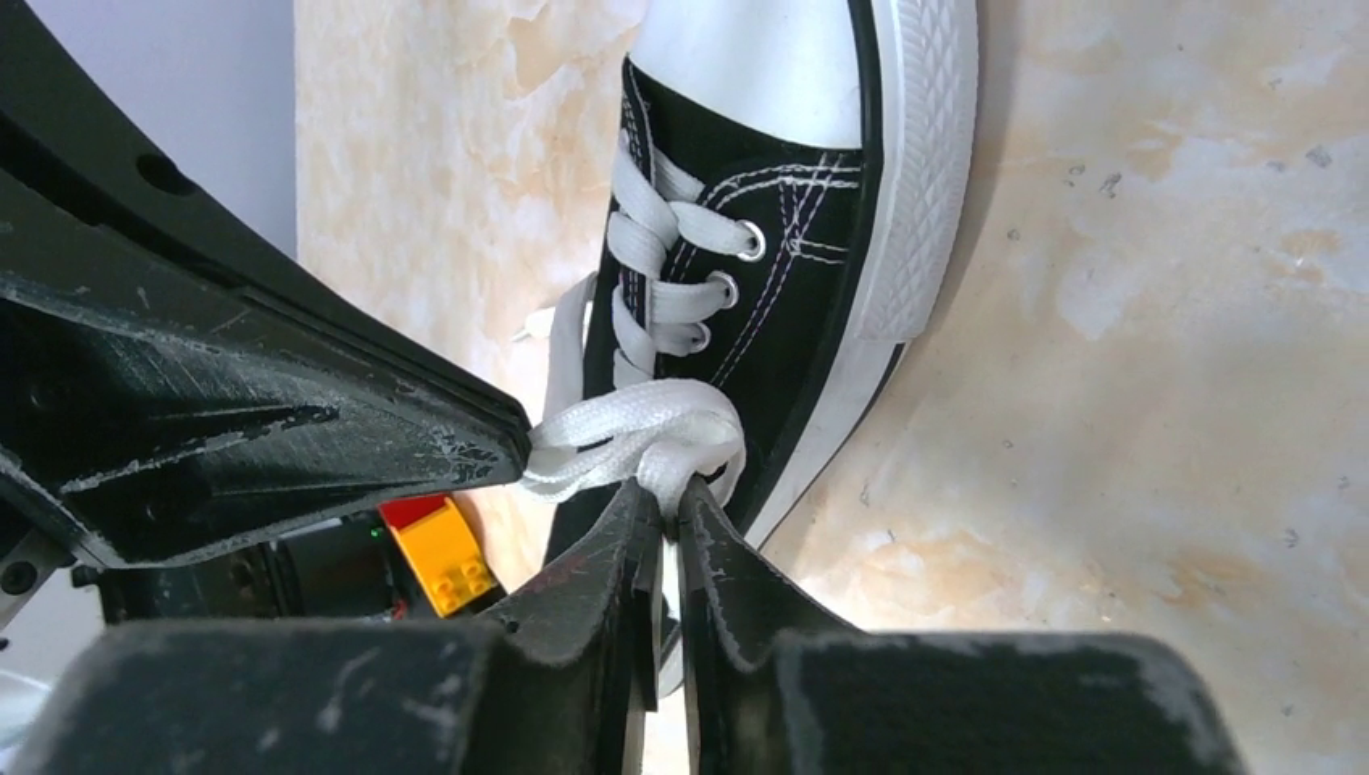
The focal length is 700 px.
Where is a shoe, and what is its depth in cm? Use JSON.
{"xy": [791, 168], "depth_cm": 13.6}
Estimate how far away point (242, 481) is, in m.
0.14
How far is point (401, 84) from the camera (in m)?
0.36
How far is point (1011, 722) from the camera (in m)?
0.03
